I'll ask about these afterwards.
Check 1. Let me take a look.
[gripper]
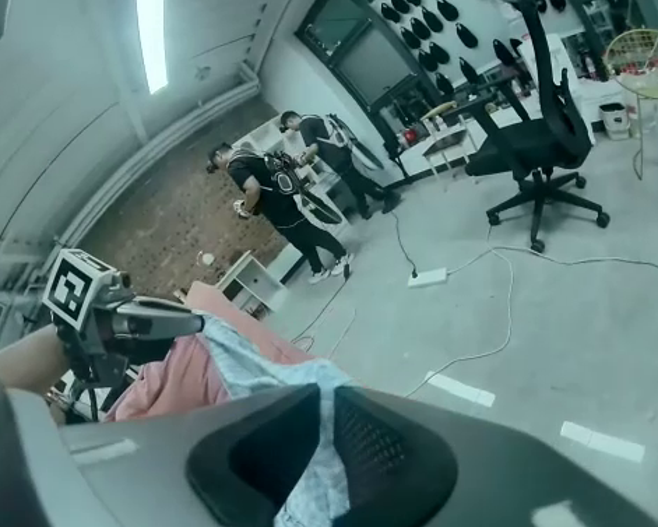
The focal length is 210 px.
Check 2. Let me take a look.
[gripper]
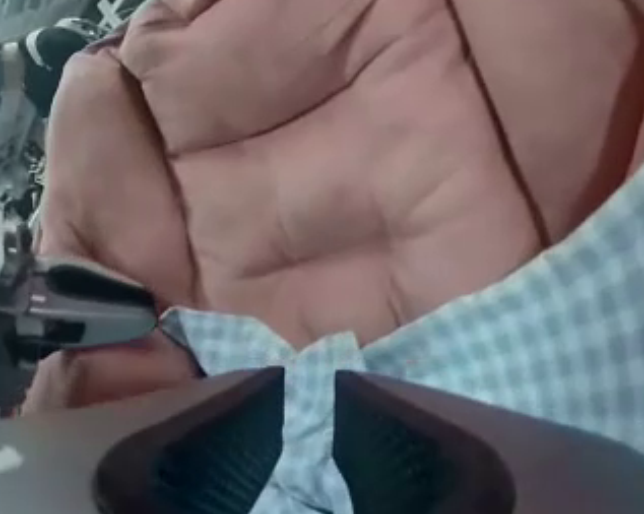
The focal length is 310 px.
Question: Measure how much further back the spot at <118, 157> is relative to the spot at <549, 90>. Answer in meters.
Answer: 0.2 m

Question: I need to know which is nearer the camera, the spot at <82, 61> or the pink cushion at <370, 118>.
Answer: the pink cushion at <370, 118>

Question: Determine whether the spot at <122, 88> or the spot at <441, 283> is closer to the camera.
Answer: the spot at <441, 283>

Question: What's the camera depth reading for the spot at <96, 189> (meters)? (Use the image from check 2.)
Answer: 0.3 m

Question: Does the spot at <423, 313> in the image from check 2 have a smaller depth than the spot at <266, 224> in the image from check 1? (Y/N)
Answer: Y

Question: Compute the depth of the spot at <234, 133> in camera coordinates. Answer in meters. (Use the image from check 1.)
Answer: 2.9 m

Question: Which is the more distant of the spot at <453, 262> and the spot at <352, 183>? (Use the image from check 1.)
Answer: the spot at <352, 183>

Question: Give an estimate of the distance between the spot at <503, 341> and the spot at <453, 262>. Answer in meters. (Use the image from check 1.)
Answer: 0.6 m

